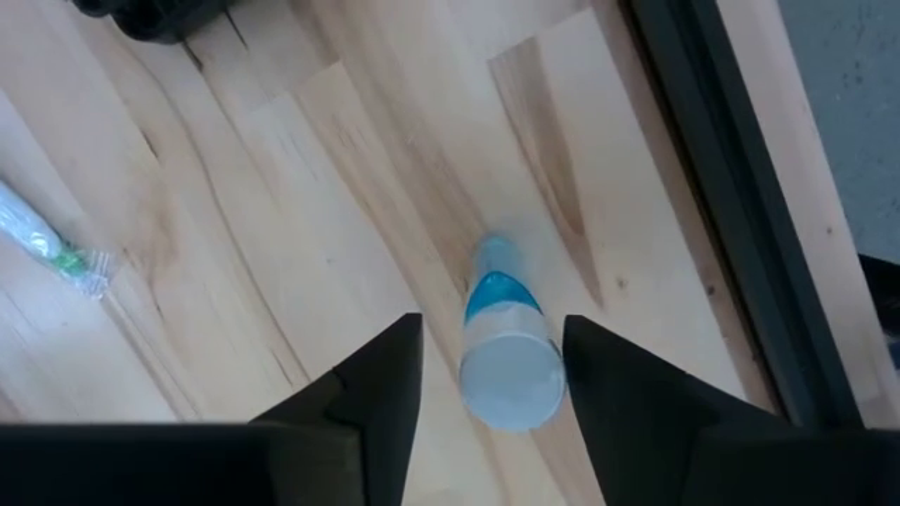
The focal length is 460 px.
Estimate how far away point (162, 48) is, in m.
0.176
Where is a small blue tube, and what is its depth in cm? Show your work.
Position in the image: (502, 357)
Edges: (463, 333), (550, 333)
Apparent size = 550 - 463 = 87 px
True size: about 2.0 cm
Depth = focal length * true size / apparent size = 460 * 2.0 / 87 = 10.6 cm
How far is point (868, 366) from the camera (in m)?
0.178
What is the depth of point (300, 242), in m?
0.189
